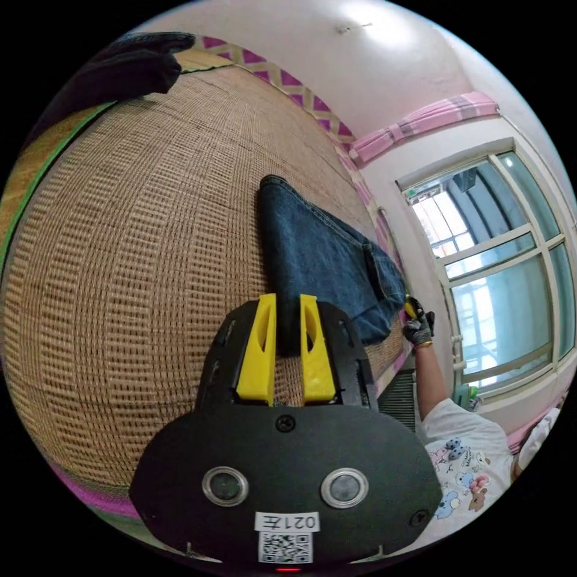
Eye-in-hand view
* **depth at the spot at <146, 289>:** 4 in
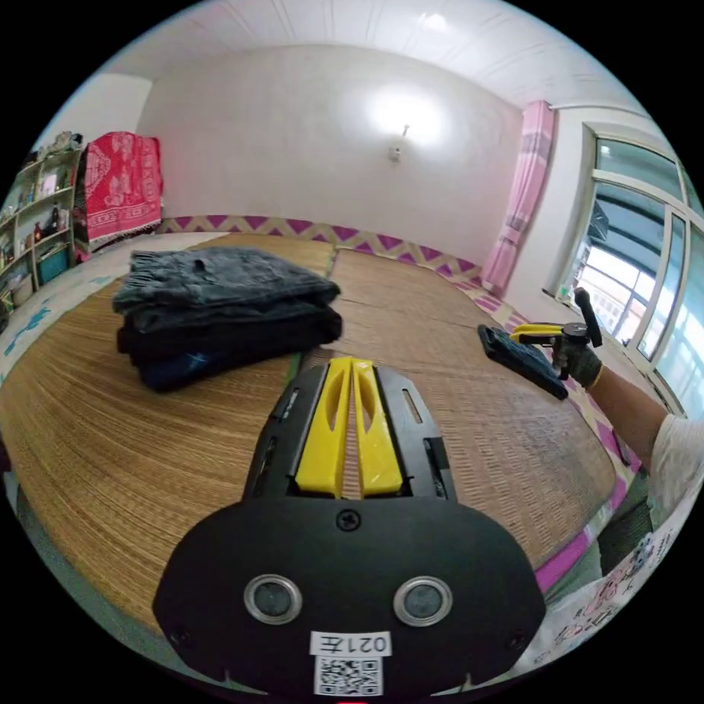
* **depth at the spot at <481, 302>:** 48 in
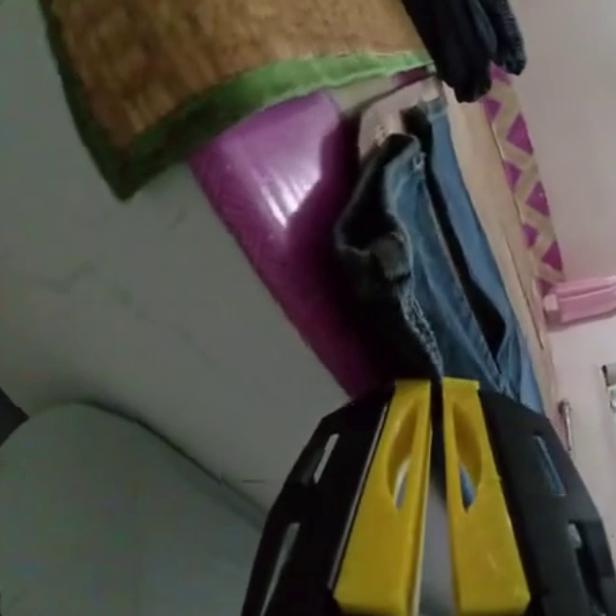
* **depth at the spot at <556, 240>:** 73 in
